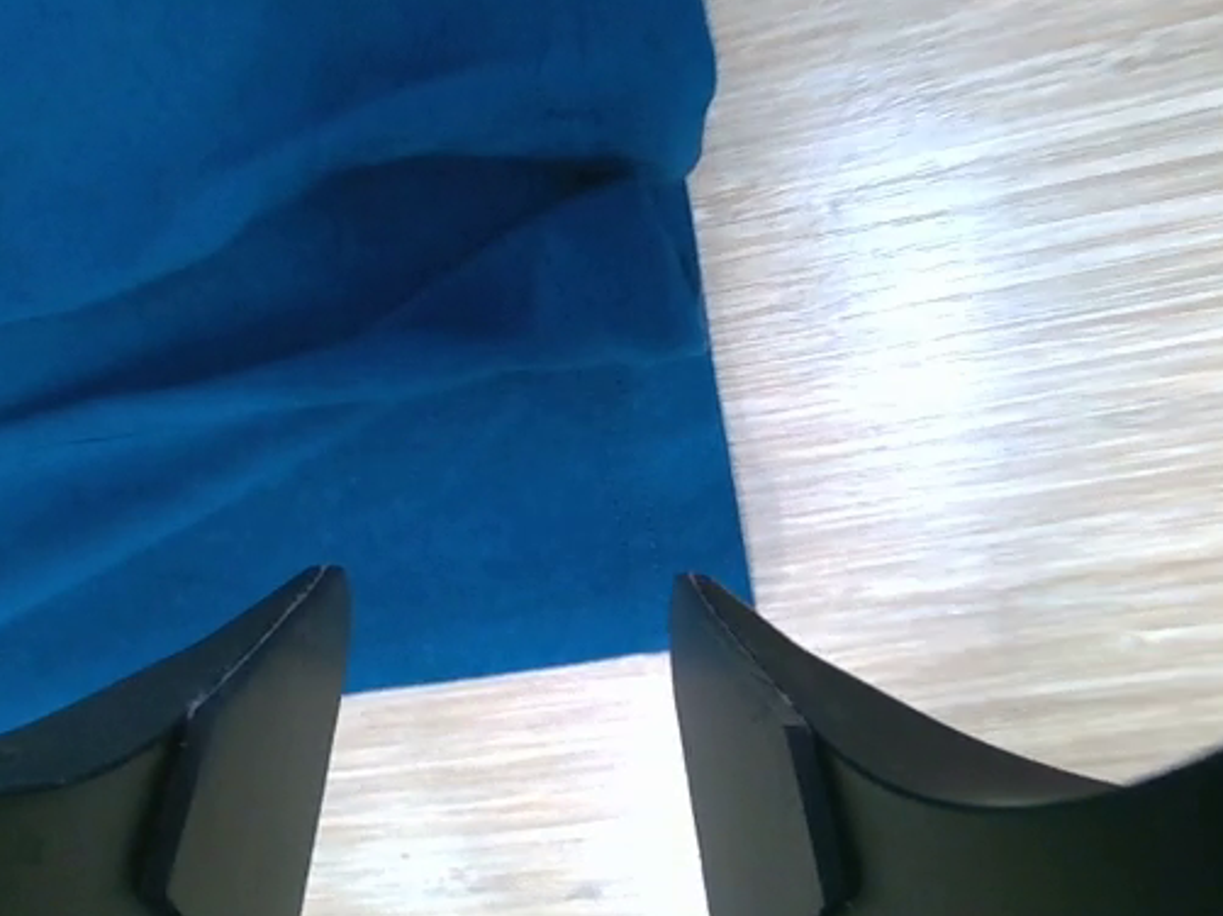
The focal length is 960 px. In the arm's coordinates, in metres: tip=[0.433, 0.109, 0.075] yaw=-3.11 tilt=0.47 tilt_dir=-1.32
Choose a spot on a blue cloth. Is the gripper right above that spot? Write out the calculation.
Blue cloth: pixel (215, 244)
Going straight down, the gripper lands at: (537, 455)
Error right in the picture ≈ -0.062 m
Error up in the picture ≈ 0.044 m
Picture right, in the arm's axes = (cos(yaw), sin(yaw)) = (cos(-3.11), sin(-3.11)) = (-1.000, -0.032)
Picture up, in the arm's axes = (-sin(yaw), cos(yaw)) = (0.032, -1.000)
Move = error right · picture right + error up · picture up = -0.062 · (-1.000, -0.032) + 0.044 · (0.032, -1.000) = (0.063, -0.042) m
New position = tip + move = (0.433, 0.109) + (0.063, -0.042) = (0.496, 0.067) m
Length of the move = √(0.063² + (-0.042)²) = 0.076 m
Lined up (within 0.02 m)? 0.076 ≥ 0.02, so no
